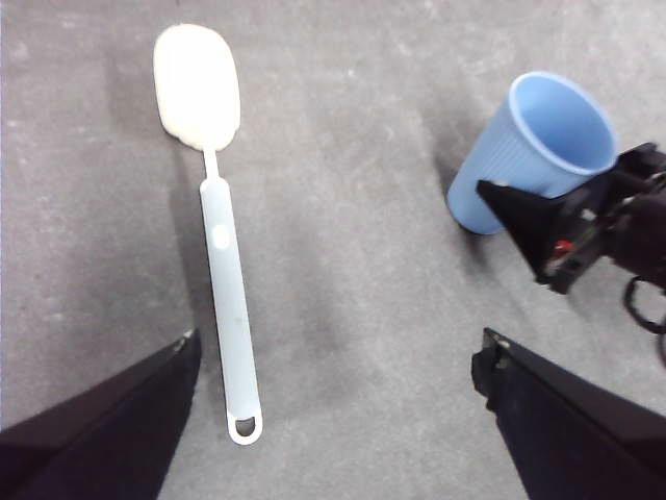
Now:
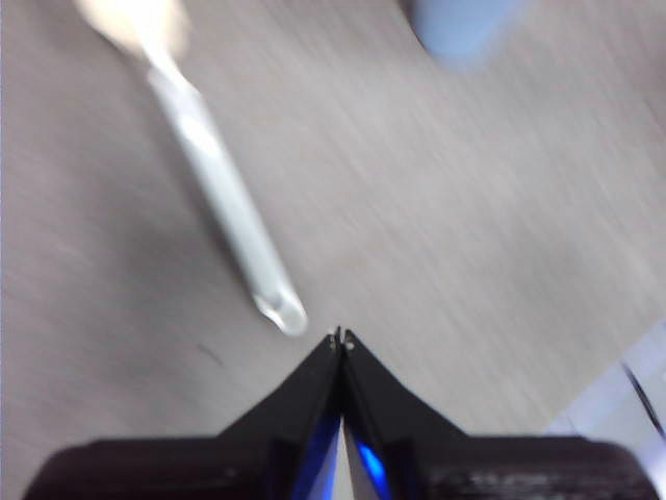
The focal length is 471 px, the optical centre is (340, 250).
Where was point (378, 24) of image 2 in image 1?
[409, 177]
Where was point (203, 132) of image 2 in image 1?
[228, 236]
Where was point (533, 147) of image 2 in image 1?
[525, 325]
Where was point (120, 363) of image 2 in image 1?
hidden
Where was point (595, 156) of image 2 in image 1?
[580, 349]
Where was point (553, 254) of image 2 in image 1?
hidden
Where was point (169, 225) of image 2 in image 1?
[166, 314]
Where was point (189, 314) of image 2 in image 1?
hidden
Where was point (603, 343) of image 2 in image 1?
out of view
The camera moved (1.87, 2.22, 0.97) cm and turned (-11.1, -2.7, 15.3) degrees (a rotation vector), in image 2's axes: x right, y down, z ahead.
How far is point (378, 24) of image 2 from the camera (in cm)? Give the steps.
Same point in image 1: (409, 177)
Lens distortion: small
Corrected for the turn = (409, 177) rotated by (11.1, 2.7, -15.3) degrees = (400, 59)
Shift in y = 59 - 24 = 35 px
Pixels from centre = 59 - 250 = -191 px
Depth = (focal length · move down - pixels from centre · move ahead) / shift = (471 · 2.22 - (-191) · 0.97) / 35 = (1045.62 - (-185.27)) / 35 = 1230.89 / 35 = 35.2 cm
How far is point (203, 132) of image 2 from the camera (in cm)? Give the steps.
Same point in image 1: (228, 236)
Lens distortion: small
Corrected for the turn = (228, 236) rotated by (11.1, 2.7, -15.3) degrees = (237, 172)
Shift in y = 172 - 132 = 40 px
Pixels from centre = 172 - 250 = -78 px
Depth = (focal length · move down - pixels from centre · move ahead) / shift = (471 · 2.22 - (-78) · 0.97) / 40 = (1045.62 - (-75.66)) / 40 = 1121.28 / 40 = 28.0 cm
